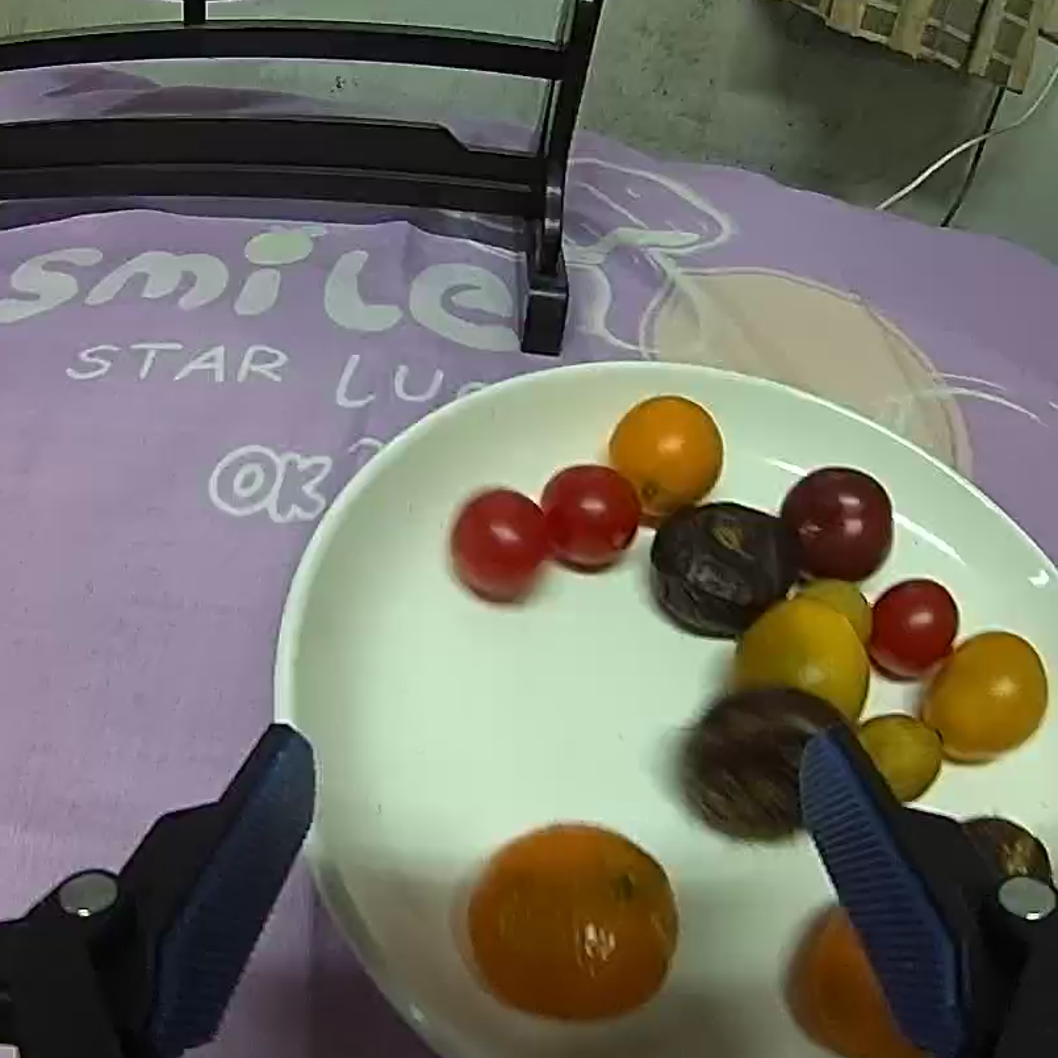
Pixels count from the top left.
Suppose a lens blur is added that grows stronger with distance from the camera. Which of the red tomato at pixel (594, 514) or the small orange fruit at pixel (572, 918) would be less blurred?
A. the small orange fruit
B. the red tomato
A
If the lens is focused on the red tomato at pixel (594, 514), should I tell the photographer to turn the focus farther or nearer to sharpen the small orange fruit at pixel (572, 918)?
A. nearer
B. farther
A
